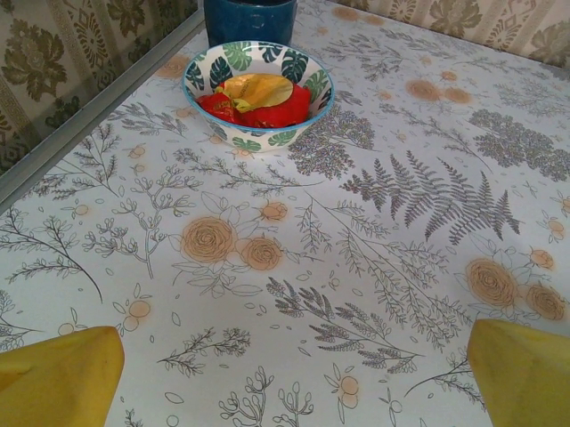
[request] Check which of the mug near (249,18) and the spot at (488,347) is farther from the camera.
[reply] The mug near (249,18) is the more distant one.
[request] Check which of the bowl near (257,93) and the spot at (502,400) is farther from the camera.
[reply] The bowl near (257,93) is the more distant one.
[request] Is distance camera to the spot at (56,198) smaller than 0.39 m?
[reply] yes
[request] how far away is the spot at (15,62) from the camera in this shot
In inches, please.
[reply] Roughly 12.0 in.
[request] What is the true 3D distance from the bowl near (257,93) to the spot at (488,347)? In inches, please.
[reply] Best guess: 10.1 in.
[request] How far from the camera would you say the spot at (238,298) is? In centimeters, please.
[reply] Approximately 23.3 cm.
